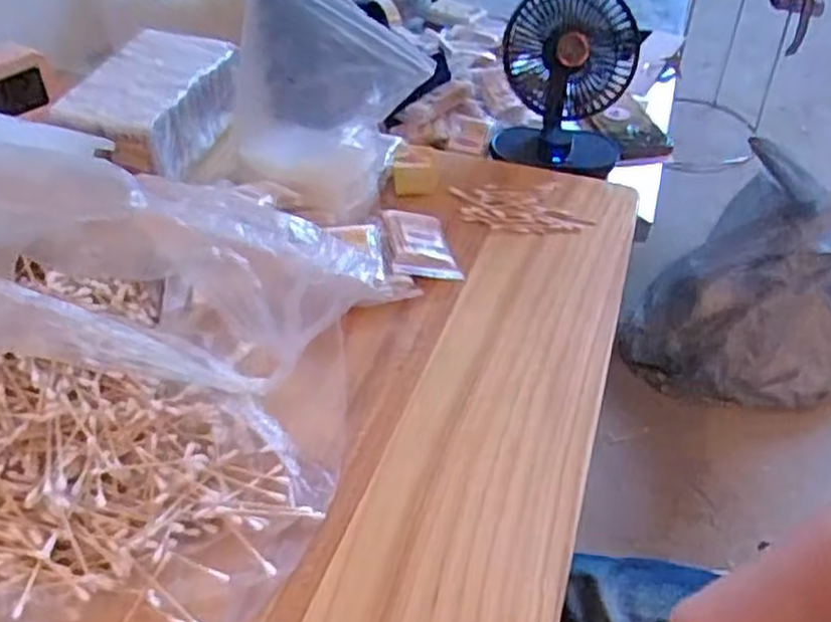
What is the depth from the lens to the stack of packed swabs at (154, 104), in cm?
82.7
